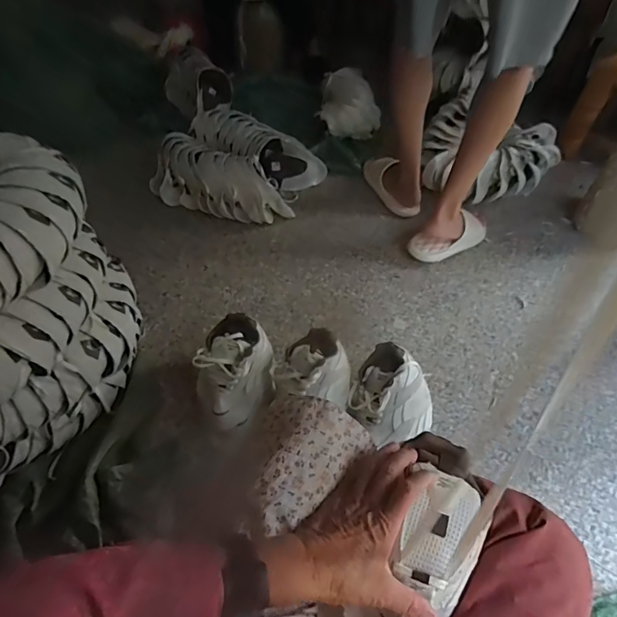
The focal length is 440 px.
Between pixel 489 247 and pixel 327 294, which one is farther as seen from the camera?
pixel 489 247

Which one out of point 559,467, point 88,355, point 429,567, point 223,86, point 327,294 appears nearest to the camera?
point 429,567

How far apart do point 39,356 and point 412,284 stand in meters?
0.89

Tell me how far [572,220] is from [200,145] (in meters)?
1.23

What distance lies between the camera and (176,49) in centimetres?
180.5

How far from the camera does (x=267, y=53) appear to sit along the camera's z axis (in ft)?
6.00

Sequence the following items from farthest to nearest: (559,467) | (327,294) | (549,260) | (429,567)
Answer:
(549,260), (327,294), (559,467), (429,567)

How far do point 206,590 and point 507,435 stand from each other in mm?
804

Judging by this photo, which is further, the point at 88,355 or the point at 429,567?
the point at 88,355

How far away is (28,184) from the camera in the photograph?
2.193 feet

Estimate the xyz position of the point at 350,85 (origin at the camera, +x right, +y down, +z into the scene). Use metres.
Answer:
(0.160, -0.857, 1.687)

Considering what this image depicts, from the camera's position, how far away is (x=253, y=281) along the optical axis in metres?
1.20

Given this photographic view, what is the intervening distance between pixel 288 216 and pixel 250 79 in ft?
2.85

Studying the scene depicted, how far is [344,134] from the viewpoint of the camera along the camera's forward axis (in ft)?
5.22

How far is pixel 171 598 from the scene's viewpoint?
0.32m

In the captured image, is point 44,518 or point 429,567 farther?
point 44,518

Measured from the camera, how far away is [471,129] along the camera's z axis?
1091 millimetres

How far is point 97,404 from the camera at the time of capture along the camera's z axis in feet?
2.95

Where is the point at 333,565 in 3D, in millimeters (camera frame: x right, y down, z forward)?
(21, 214, 366)

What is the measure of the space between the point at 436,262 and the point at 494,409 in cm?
44.7

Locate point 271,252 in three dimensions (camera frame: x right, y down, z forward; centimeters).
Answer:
(-10.7, -16.0, 126.5)

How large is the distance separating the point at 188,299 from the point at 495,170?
39.87 inches

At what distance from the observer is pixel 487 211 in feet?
4.64
